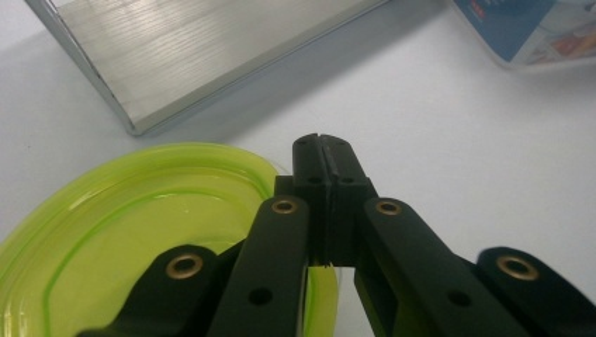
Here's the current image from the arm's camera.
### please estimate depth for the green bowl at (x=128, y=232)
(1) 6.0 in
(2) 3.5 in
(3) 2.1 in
(1) 6.0 in

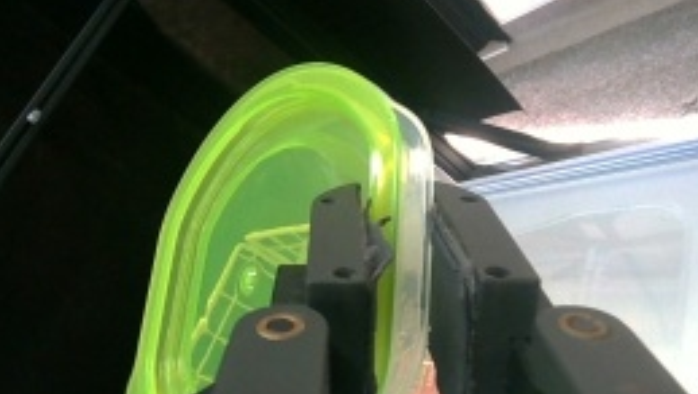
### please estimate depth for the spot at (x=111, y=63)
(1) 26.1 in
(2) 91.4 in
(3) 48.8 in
(3) 48.8 in

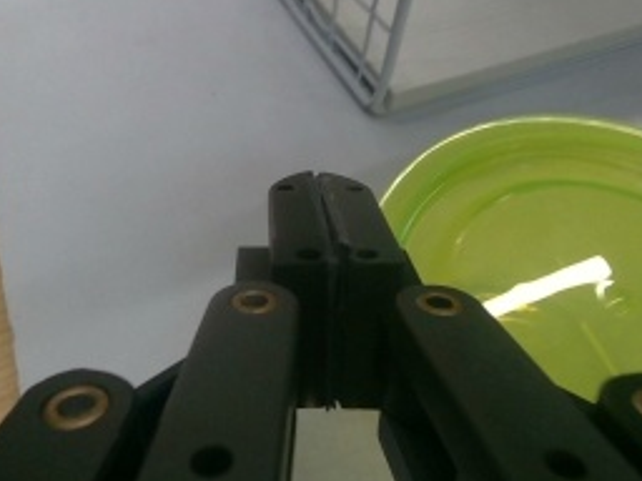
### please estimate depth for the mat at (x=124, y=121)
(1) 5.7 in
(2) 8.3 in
(2) 8.3 in

